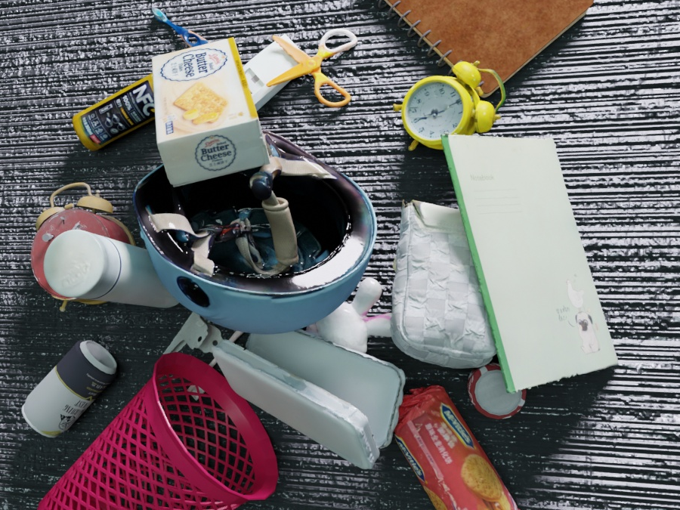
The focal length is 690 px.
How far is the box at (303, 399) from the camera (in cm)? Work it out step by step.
Opposite edges: (219, 343), (388, 443)
Actual size across the line of sight ≈ 21.5 cm
Apparent size = √((388 − 219)² + (443 − 343)²) = 196 px
Distance = focal length × actual size ÷ apparent size = 690 × 21.5 ÷ 196 = 75.7 cm
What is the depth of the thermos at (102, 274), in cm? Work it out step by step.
Opposite edges: (47, 282), (172, 296)
Actual size across the line of sight ≈ 13.9 cm
Apparent size = √((172 − 47)² + (296 − 282)²) = 126 px
Distance = focal length × actual size ÷ apparent size = 690 × 13.9 ÷ 126 = 76.1 cm
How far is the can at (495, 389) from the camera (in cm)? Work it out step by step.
Opposite edges: (471, 371), (517, 413)
Actual size across the line of sight ≈ 6.3 cm
Apparent size = √((517 − 471)² + (413 − 371)²) = 62 px
Distance = focal length × actual size ÷ apparent size = 690 × 6.3 ÷ 62 = 70.1 cm
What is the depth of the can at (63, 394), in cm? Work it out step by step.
Opposite edges: (106, 349), (32, 429)
Actual size across the line of sight ≈ 13.4 cm
Apparent size = √((106 − 32)² + (429 − 349)²) = 109 px
Distance = focal length × actual size ÷ apparent size = 690 × 13.4 ÷ 109 = 84.8 cm
